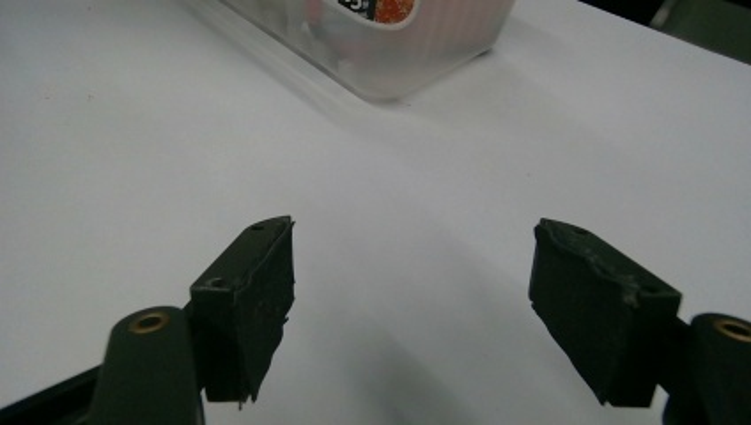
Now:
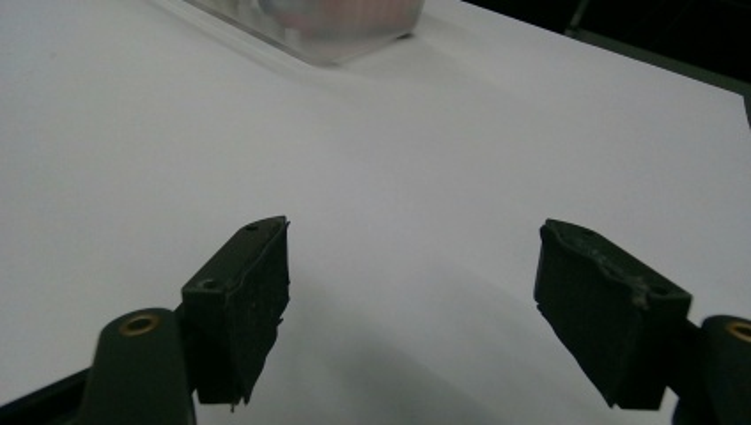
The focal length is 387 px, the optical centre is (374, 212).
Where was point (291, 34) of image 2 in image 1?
[344, 67]
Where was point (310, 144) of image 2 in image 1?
[358, 229]
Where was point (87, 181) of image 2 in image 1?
[102, 283]
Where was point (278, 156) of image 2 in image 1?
[318, 248]
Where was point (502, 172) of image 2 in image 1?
hidden
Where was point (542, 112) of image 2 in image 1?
[652, 173]
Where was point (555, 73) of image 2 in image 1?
[670, 106]
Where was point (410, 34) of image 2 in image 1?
[488, 51]
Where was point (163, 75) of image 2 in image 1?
[198, 119]
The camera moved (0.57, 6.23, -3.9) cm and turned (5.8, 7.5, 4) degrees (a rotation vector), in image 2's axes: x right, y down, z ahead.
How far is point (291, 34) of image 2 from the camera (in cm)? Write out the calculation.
Match in image 1: (344, 67)
Lens distortion: small
Corrected for the turn = (344, 67) rotated by (-5.8, -7.5, -4) degrees = (285, 112)
Shift in y = 112 - 34 = 78 px
Pixels from centre = 112 - 212 = -100 px
Depth = (focal length * move down - pixels from centre * move ahead) / shift = (387 * 6.23 - (-100) * (-3.9)) / 78 = (2411.01 - 390) / 78 = 2021.01 / 78 = 25.9 cm
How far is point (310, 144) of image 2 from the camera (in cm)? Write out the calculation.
Match in image 1: (358, 229)
Lens distortion: small
Corrected for the turn = (358, 229) rotated by (-5.8, -7.5, -4) degrees = (309, 272)
Shift in y = 272 - 144 = 128 px
Pixels from centre = 272 - 212 = 60 px
Depth = (focal length * move down - pixels from centre * move ahead) / shift = (387 * 6.23 - 60 * (-3.9)) / 128 = (2411.01 - (-234)) / 128 = 2645.01 / 128 = 20.7 cm
